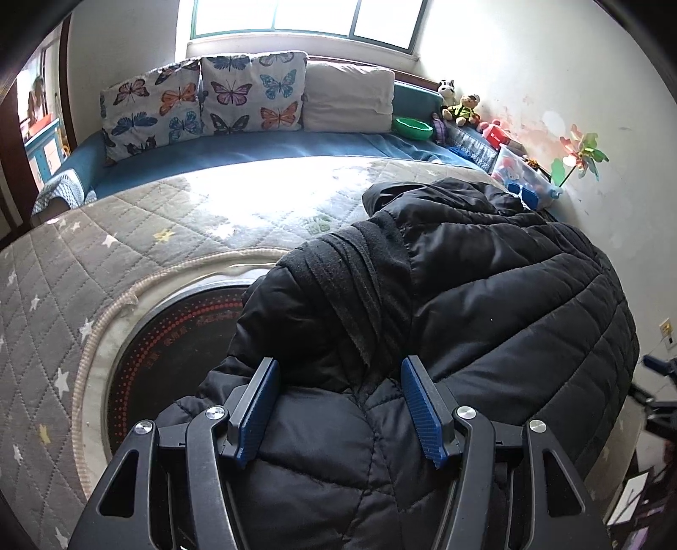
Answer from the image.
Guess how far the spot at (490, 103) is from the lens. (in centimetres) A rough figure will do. 129
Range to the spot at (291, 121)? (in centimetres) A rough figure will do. 136
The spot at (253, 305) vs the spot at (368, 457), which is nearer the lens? spot at (368, 457)
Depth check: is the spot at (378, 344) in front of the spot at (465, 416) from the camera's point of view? No.
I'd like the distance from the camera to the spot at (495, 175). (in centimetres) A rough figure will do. 130
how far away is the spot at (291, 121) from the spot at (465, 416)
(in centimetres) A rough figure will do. 175
